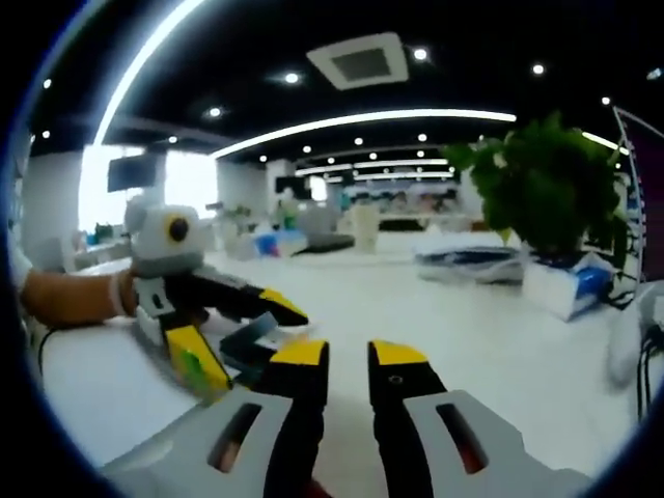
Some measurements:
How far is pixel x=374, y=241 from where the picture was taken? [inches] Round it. 23 in
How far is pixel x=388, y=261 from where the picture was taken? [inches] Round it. 19 in
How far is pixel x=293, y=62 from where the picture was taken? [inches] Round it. 84 in
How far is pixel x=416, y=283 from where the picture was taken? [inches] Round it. 13 in
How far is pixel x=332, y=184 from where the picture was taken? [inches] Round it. 193 in
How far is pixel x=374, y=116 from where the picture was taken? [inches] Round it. 141 in
